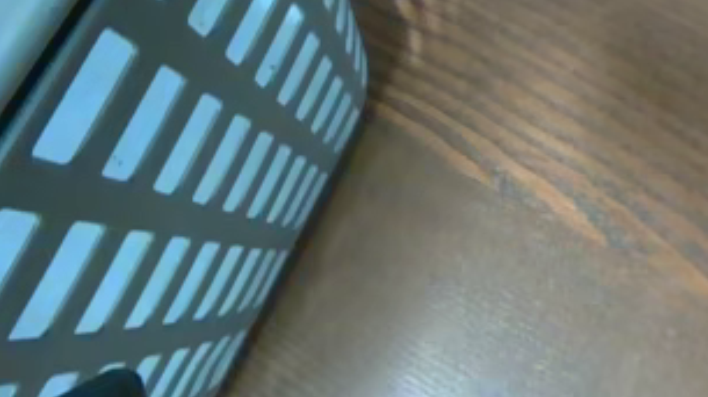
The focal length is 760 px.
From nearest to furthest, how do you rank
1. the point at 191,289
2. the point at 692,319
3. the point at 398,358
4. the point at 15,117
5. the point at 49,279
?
the point at 15,117, the point at 49,279, the point at 191,289, the point at 692,319, the point at 398,358

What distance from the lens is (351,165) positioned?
38.8 centimetres

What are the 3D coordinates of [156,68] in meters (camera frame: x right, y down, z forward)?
(-0.041, -0.028, 0.169)

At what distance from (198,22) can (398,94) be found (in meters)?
0.204

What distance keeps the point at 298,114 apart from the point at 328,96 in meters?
0.030

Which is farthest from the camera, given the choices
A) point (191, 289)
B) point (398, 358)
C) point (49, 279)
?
point (398, 358)

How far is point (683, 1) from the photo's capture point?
35.6cm

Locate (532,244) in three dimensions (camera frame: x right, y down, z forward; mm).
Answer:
(86, 23, 357)

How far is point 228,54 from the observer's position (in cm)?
20.8

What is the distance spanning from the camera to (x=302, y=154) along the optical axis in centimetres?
29.7

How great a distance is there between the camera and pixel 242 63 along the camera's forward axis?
0.206 m

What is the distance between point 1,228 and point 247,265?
0.465 ft

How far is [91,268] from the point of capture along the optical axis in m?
0.184

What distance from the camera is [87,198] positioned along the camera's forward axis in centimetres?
16.8

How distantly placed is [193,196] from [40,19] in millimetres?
116

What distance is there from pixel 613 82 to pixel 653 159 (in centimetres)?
4.4

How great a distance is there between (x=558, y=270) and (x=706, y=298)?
0.232ft

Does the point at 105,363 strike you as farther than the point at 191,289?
No

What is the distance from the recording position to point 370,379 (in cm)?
36.8

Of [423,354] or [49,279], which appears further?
[423,354]

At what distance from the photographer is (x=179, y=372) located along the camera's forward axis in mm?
284

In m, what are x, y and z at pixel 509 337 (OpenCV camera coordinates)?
(0.074, 0.066, 0.354)

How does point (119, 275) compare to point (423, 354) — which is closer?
point (119, 275)
